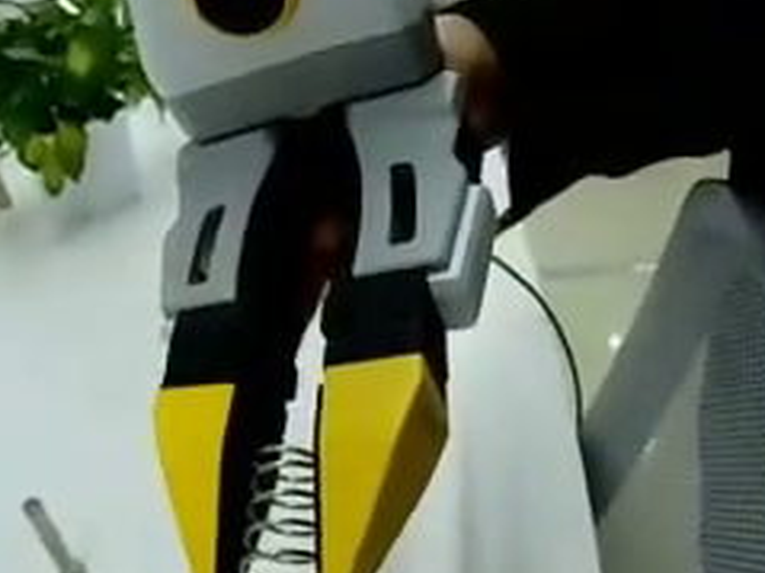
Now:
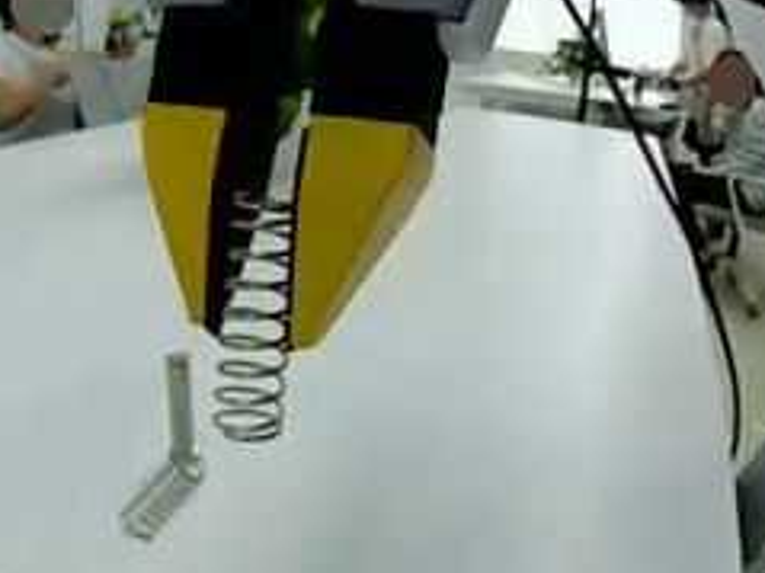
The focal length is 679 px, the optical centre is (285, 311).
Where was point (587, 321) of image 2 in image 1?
hidden
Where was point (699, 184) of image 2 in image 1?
hidden
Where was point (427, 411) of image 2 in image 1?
hidden
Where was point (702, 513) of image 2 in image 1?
[547, 484]
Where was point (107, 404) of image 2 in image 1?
out of view
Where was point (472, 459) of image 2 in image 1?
hidden
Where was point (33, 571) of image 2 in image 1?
out of view
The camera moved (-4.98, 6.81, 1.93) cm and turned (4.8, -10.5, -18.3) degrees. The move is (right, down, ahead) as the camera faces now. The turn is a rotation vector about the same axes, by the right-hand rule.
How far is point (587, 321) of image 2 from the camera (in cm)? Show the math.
Match in image 1: hidden, so can't triangulate
Depth ≈ 49.6 cm
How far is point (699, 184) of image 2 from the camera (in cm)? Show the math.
Match in image 1: hidden, so can't triangulate
Depth ≈ 255.4 cm
